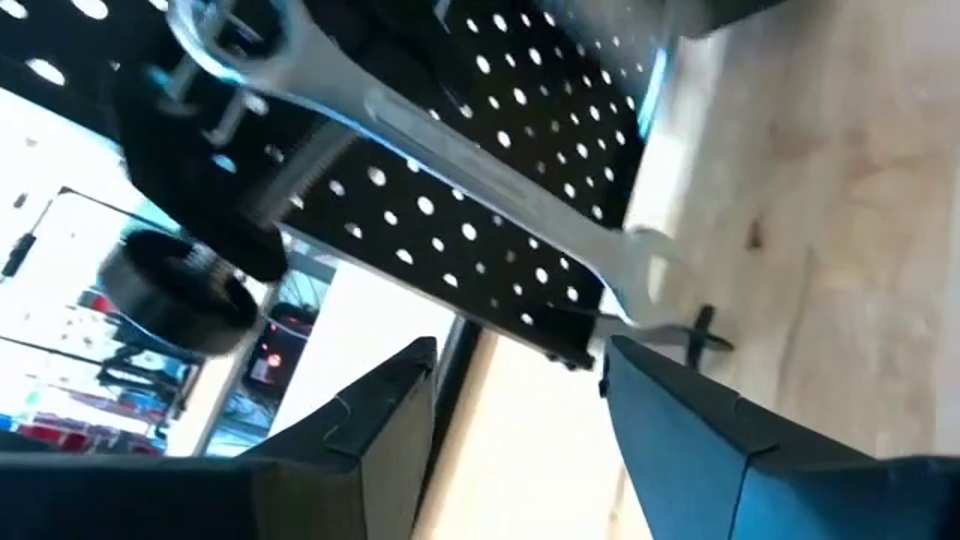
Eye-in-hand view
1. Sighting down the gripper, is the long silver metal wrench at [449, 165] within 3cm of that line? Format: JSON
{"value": false}
